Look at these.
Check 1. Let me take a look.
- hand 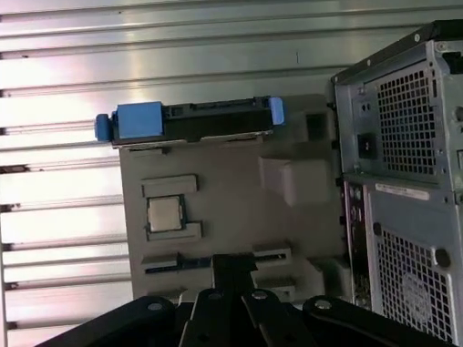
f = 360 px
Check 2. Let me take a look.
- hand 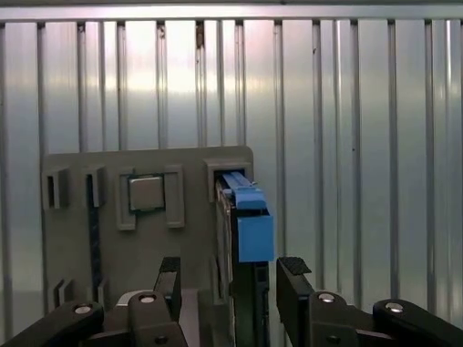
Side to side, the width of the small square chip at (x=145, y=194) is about 32 millimeters.
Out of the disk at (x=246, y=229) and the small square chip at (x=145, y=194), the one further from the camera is the small square chip.
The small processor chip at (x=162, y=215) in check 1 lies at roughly 358 millimeters from the camera.
